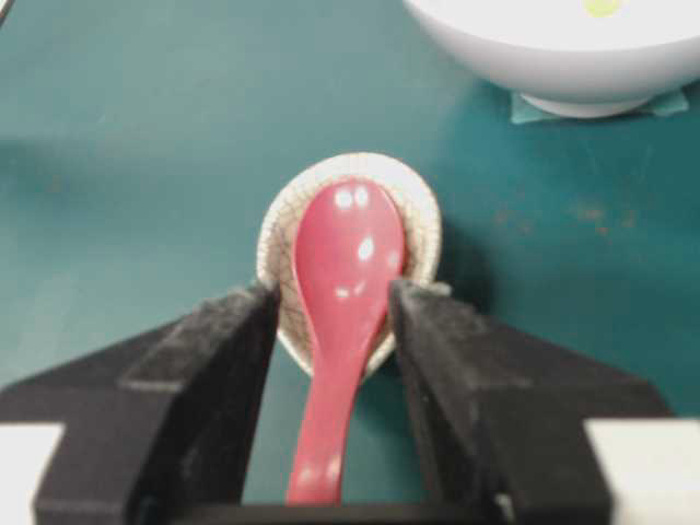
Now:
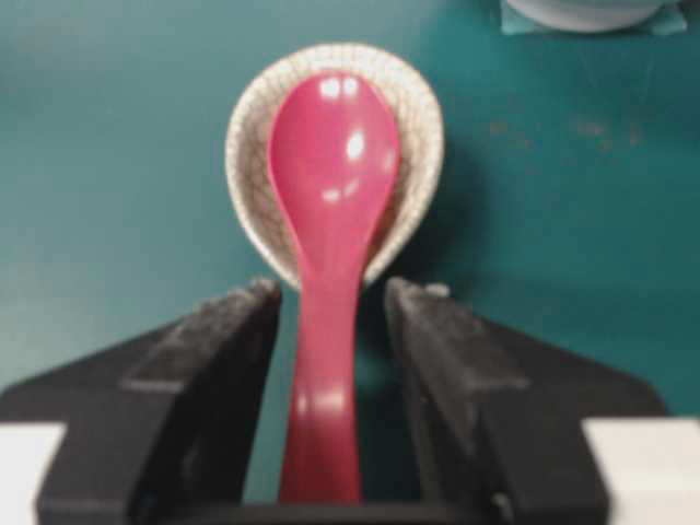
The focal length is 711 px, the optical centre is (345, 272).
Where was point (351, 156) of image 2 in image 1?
[361, 256]
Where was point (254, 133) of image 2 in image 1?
[282, 236]
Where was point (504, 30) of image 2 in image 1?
[514, 120]
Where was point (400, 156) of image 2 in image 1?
[406, 251]
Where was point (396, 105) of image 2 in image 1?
[403, 206]
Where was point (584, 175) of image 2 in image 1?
[582, 257]
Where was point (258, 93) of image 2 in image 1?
[285, 201]
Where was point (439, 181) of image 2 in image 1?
[448, 267]
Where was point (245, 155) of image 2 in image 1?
[274, 256]
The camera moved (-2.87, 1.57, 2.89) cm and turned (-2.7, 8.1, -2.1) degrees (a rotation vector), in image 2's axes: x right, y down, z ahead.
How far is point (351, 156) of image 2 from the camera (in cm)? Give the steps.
Match in image 1: (361, 256)
Lens distortion: small
With the camera's turn undone = (361, 256) rotated by (2.7, -8.1, 2.1) degrees = (261, 221)
Parallax in x = 261 − 351 = -90 px
Pixels from centre = 261 − 345 = -84 px
Depth = (focal length × move right − pixels from centre × move ahead) ÷ parallax = (711 × (-2.87) − (-84) × 2.89) ÷ (-90) = (-2040.57 − (-242.76)) ÷ (-90) = -1797.81 ÷ (-90) = 20.0 cm
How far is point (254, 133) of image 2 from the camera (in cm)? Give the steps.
Match in image 1: (282, 236)
Lens distortion: small
With the camera's turn undone = (282, 236) rotated by (2.7, -8.1, 2.1) degrees = (180, 197)
Parallax in x = 180 − 254 = -74 px
Pixels from centre = 180 − 345 = -165 px
Depth = (focal length × move right − pixels from centre × move ahead) ÷ parallax = (711 × (-2.87) − (-165) × 2.89) ÷ (-74) = (-2040.57 − (-476.85)) ÷ (-74) = -1563.72 ÷ (-74) = 21.1 cm
